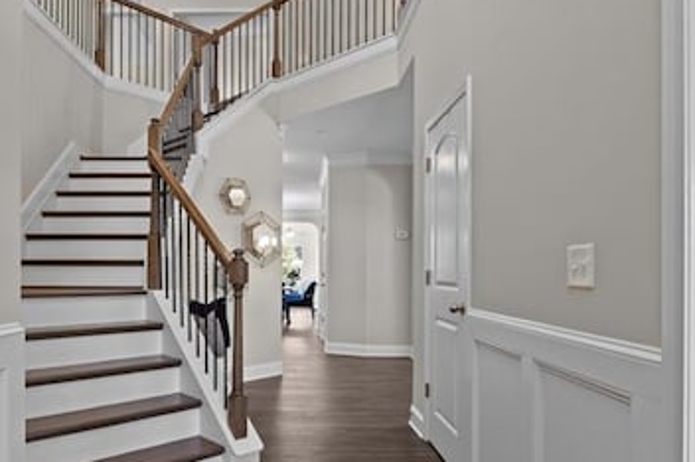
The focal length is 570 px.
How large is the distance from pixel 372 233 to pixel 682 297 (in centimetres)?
655

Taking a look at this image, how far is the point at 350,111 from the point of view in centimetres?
601

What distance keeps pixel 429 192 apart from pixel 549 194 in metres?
1.83

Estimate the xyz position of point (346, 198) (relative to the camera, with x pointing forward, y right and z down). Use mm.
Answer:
(7908, -44, -419)

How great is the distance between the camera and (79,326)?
10.0 feet

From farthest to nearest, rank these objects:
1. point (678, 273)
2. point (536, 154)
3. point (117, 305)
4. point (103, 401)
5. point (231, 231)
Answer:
1. point (231, 231)
2. point (117, 305)
3. point (103, 401)
4. point (536, 154)
5. point (678, 273)

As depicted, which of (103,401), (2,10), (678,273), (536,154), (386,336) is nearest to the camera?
(678,273)

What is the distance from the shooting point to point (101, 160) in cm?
549

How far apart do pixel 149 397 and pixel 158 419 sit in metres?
0.20

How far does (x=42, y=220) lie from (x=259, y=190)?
2.26 meters

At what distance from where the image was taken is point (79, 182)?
16.5 ft

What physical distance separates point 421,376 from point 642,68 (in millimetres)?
2788

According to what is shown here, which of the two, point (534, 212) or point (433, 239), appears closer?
point (534, 212)

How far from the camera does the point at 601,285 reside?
1639mm

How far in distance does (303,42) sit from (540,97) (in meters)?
4.83

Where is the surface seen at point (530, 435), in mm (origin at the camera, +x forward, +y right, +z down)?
(2020, 636, 724)

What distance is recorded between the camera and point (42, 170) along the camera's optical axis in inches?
186

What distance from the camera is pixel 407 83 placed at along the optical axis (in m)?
5.11

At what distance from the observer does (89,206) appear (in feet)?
15.5

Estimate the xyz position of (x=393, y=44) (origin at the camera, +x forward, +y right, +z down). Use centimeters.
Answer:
(534, 39, -164)

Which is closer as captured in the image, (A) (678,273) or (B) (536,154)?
(A) (678,273)

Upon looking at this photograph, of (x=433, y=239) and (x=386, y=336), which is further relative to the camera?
(x=386, y=336)

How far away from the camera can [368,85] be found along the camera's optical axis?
5.48 metres
